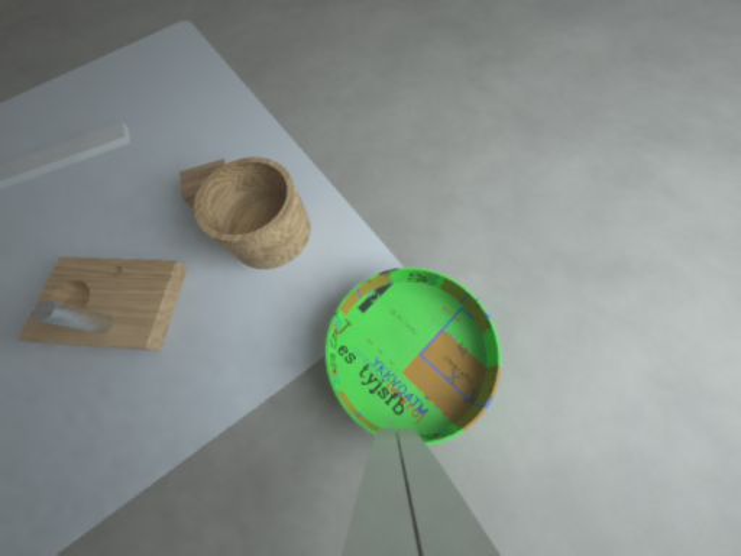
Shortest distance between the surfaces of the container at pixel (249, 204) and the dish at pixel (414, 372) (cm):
5.6 cm
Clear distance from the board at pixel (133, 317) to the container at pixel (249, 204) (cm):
3.4 cm
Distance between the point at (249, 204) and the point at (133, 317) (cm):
10.9 cm
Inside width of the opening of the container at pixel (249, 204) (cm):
5.5 cm
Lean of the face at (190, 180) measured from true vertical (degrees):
90 degrees
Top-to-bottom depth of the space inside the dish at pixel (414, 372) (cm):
1.9 cm
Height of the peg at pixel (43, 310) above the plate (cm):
3.5 cm
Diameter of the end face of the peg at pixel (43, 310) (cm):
1.2 cm
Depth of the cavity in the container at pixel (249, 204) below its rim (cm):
3.6 cm
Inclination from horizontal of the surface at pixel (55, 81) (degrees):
1 degree
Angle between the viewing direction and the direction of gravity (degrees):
22 degrees
